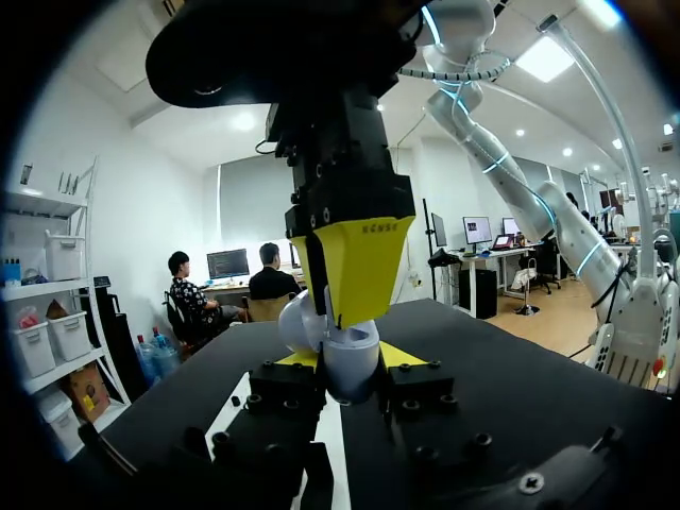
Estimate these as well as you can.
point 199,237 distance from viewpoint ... 2.650 meters.
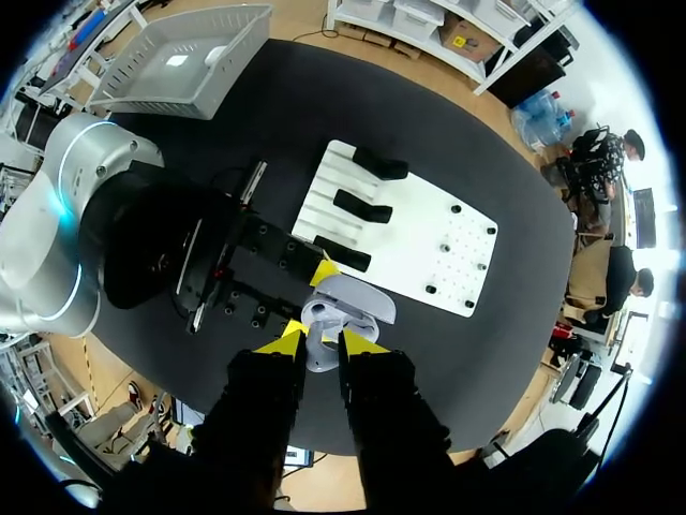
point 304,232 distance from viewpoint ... 0.275 meters.
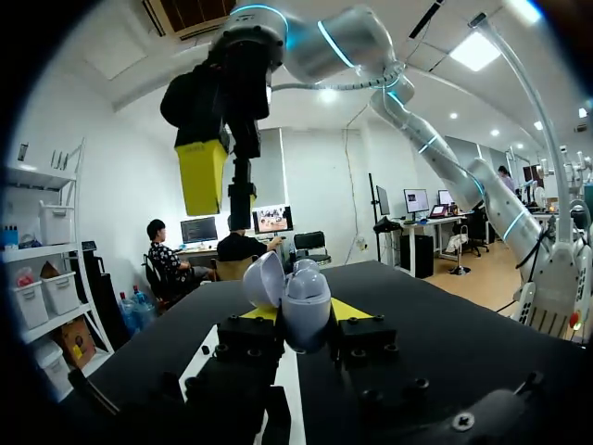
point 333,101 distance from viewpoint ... 2.231 meters.
